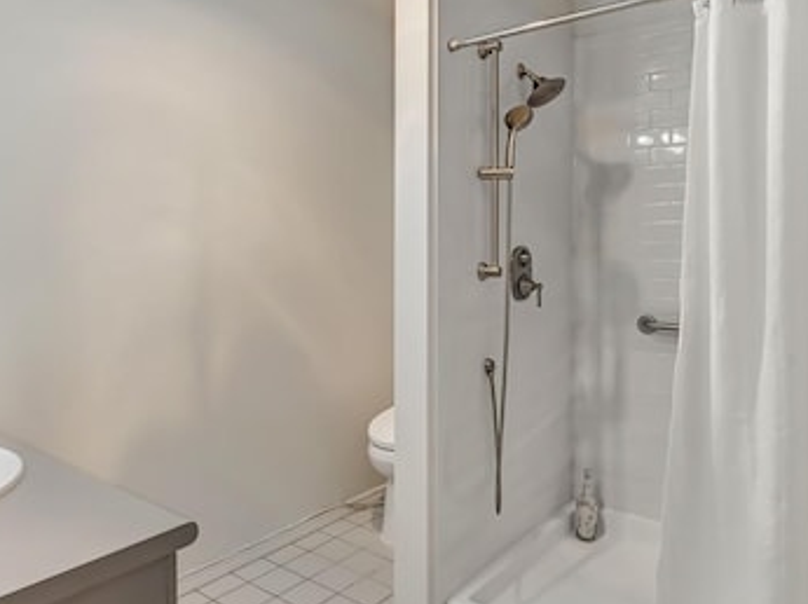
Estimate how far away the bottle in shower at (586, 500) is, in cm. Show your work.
Endpoints: (587, 468), (587, 542)
Physical size: about 29.5 cm
Apparent size = 542 - 468 = 74 px
Focal length: about 630 px
Distance from the camera = focal length * physical size / apparent size = 630 * 29.5 / 74 = 251.1 cm
